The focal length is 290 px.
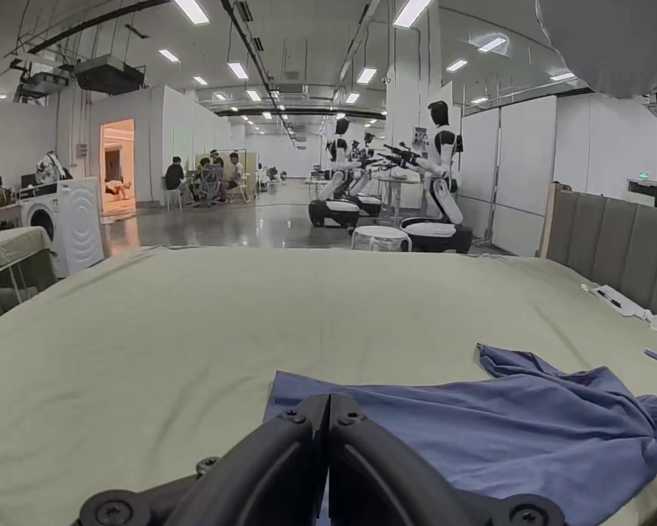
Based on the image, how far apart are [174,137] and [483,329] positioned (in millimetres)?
7888

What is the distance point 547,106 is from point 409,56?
4342 mm

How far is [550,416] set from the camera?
295 millimetres

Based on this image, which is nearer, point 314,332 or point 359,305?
point 314,332

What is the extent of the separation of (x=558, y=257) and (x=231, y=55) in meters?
8.036

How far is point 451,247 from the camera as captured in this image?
103.89 inches

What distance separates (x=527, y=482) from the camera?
0.208 metres

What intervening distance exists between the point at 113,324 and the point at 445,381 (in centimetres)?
65.6

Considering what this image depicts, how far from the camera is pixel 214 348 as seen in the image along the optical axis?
1.548ft

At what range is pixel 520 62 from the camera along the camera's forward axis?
5674 millimetres

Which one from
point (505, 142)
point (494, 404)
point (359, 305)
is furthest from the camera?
point (505, 142)

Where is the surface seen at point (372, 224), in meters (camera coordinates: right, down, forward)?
(0.710, -0.619, 4.637)

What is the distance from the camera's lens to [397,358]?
47.2 cm

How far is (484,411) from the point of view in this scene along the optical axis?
1.072ft

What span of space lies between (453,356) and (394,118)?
6284mm

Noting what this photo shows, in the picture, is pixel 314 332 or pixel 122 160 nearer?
pixel 314 332

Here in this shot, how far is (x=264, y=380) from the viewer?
40.4 centimetres

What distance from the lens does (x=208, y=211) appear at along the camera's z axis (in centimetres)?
576.3

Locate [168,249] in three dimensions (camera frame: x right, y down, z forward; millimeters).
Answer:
(-661, -58, 1094)

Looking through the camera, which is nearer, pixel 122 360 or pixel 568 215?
pixel 122 360

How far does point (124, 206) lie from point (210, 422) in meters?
7.892

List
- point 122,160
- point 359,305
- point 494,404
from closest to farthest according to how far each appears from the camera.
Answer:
point 494,404, point 359,305, point 122,160

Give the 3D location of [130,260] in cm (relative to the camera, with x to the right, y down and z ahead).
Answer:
(-74.3, -1.4, 94.0)
